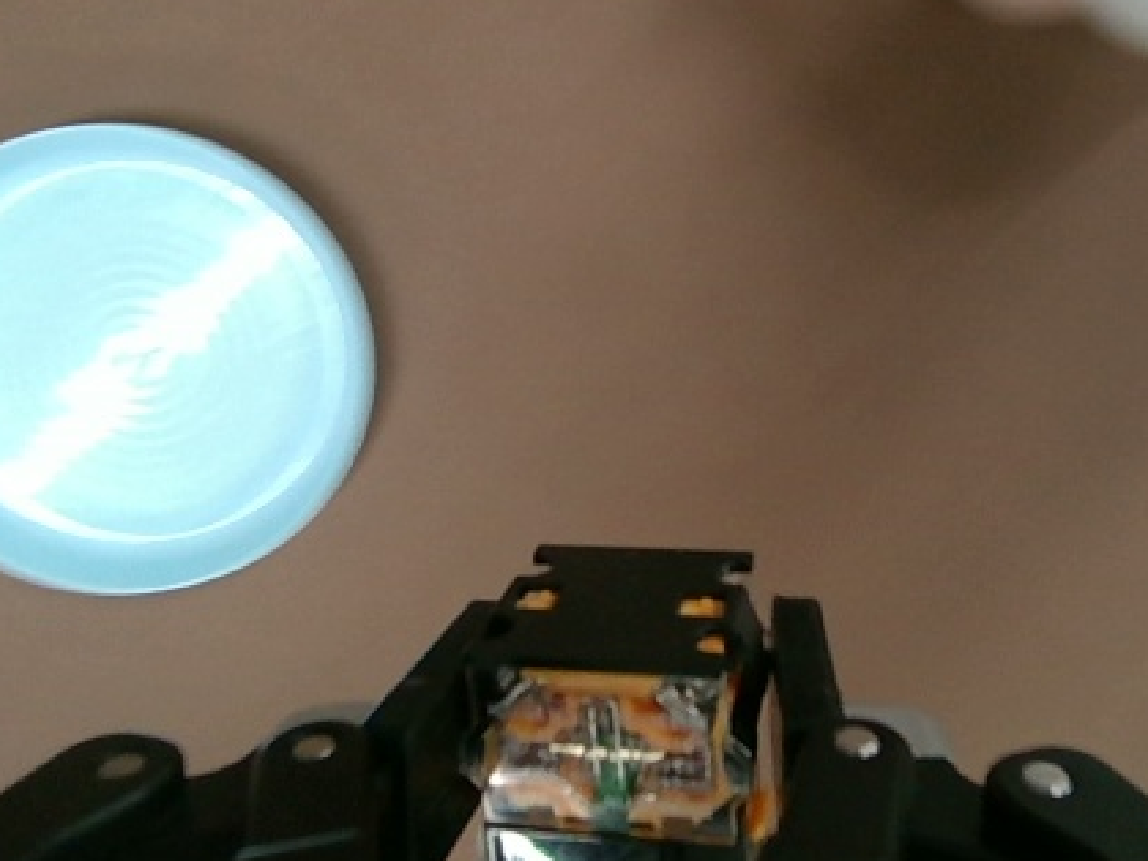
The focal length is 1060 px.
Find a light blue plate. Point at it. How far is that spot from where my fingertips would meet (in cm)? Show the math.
Where the fingertips would meet: at (633, 693), depth ≈ 16.4 cm
Light blue plate: at (110, 351), depth ≈ 41.5 cm
Ahead = object depth - fingertip depth = 41.5 - 16.4 = 25.1 cm
Right of the fingertips ≈ -22.2 cm
Down from the fingertips ≈ -3.9 cm
Straight-line distance = sqrt(ahead^2 + right^2 + down^2) = sqrt(25.1^2 + (-22.2)^2 + (-3.9)^2) = 33.7 cm
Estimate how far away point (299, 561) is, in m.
0.447
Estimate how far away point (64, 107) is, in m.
0.406
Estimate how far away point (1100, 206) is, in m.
0.489
